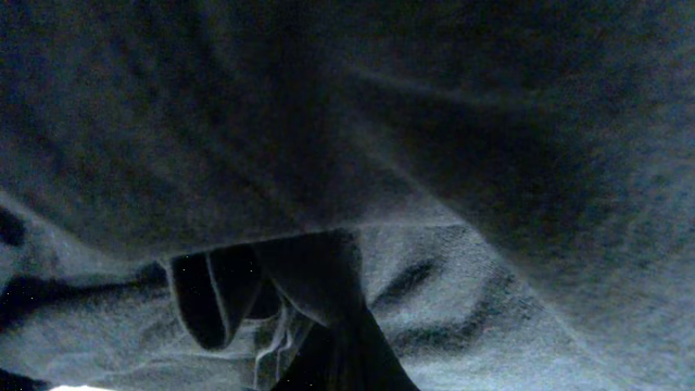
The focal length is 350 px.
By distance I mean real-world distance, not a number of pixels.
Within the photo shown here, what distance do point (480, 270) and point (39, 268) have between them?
5.94 inches

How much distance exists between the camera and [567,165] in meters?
0.090

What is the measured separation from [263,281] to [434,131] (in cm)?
7.2

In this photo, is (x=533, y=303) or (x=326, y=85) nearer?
(x=326, y=85)

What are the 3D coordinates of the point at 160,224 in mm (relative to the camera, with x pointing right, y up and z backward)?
(-57, -9, -108)

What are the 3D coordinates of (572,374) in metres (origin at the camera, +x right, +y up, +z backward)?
(0.083, -0.065, -0.126)

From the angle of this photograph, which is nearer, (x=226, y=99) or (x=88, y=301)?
(x=226, y=99)

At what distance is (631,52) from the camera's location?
7.7cm

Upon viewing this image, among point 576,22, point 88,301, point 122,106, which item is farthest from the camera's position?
point 88,301

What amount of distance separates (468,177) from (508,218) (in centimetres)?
1.7

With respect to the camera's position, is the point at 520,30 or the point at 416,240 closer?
the point at 520,30

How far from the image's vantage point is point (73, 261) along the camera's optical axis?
12.0 centimetres

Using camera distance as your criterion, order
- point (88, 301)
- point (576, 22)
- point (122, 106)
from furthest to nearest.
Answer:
point (88, 301), point (122, 106), point (576, 22)

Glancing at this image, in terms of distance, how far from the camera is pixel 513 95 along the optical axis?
8.5 cm

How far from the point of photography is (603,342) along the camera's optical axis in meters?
0.114

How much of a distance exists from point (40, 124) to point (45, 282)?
0.064 meters

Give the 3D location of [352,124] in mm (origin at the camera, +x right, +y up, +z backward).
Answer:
(2, 18, -92)

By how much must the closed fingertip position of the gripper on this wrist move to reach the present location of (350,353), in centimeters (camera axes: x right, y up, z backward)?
(0.1, 0.3, 2.5)

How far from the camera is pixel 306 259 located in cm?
11.0

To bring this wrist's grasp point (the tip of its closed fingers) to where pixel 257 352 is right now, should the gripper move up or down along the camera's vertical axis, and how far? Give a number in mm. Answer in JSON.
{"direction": "down", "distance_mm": 25}

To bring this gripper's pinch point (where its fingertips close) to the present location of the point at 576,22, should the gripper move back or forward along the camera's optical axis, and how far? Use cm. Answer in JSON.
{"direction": "back", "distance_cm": 2.1}

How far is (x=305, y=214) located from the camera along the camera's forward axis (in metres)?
0.104

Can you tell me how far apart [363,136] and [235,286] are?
0.211 ft

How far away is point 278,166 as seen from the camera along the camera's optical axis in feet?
0.325

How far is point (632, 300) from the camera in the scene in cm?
10.5

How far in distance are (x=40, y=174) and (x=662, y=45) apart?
164 mm

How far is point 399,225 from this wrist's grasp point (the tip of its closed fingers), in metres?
0.032
